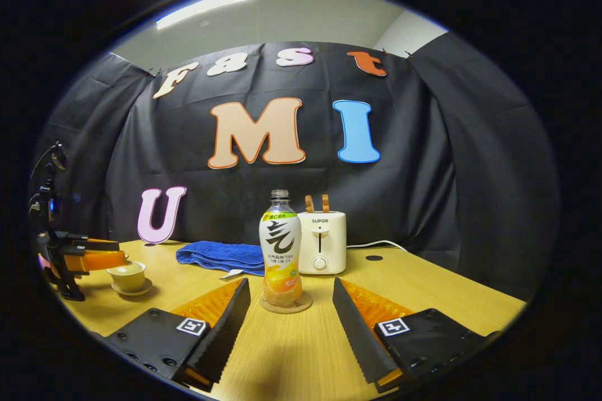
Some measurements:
### Judging by the image, how wide do you think the bottle is?
About 5.3 centimeters.

### what is distance of the white toaster to the camera
About 39.1 centimeters.

### I want the one farther from the camera, the round cork coaster or the bottle.
The round cork coaster.

### Measure how far the round cork coaster seen at x=304, y=302 and the white toaster seen at x=324, y=238 are from each other.
About 17.0 centimeters.

